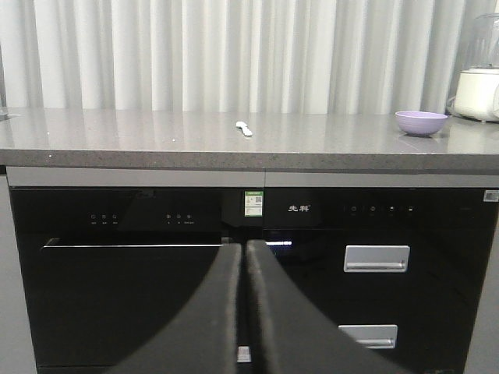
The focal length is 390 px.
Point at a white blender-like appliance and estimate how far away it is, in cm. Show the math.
Pixel: (477, 95)
Edges: (476, 19), (476, 118)
Span in pixels = 118 - 19 = 99 px
Actual span ≈ 36.3 cm
Depth = focal length × actual span / span in pixels = 390 × 36.3 / 99 = 143.0 cm
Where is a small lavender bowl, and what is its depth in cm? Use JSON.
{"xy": [418, 124], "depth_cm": 105.2}
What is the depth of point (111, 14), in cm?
138.0
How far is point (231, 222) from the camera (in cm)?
94.4
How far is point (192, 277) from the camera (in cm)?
97.6
